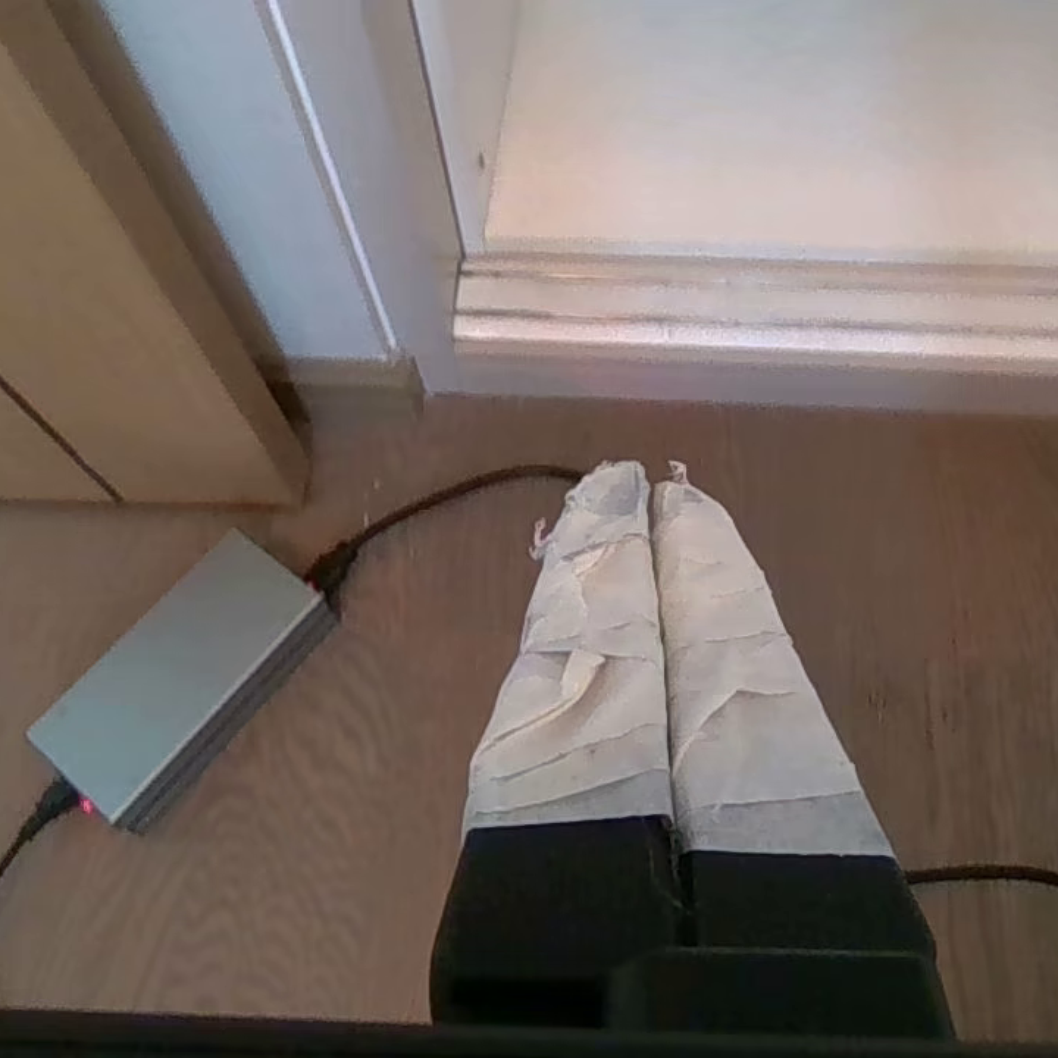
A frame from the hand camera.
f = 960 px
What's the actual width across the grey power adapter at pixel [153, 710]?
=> It's about 110 millimeters across.
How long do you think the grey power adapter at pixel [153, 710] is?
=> About 213 millimeters.
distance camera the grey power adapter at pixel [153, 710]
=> Estimated at 691 millimeters.
